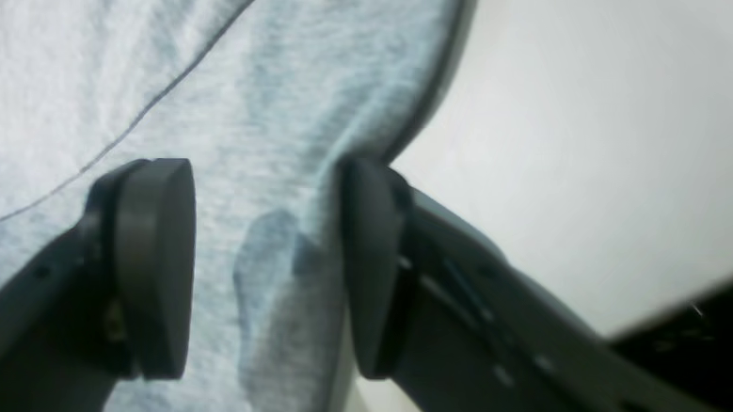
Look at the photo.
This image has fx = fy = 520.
Input: Report the point-to-point distance between the surface at 583,212 and the surface at 496,153. Give it in metres. A rough figure will do. Leave out the unit.
Output: 0.02
Input: depth from camera for the surface at 506,87
Give it in metres. A rough figure will do. Leave out the unit.
Output: 0.12
Input: what is distance of the surface at 505,30 to the camera
Give it in metres. A rough figure will do. Leave out the unit.
Output: 0.12
Input: Tell me the distance from the viewpoint to the surface at 550,141. Give it in metres. A rough figure will do. Leave out the unit.
Output: 0.11
Input: Say the depth of the surface at 583,212. Give it in metres. A rough figure will do. Leave out the unit.
Output: 0.11
Input: For this image, determine the depth of the surface at 593,35. Give it in metres. A rough figure will do. Leave out the unit.
Output: 0.11
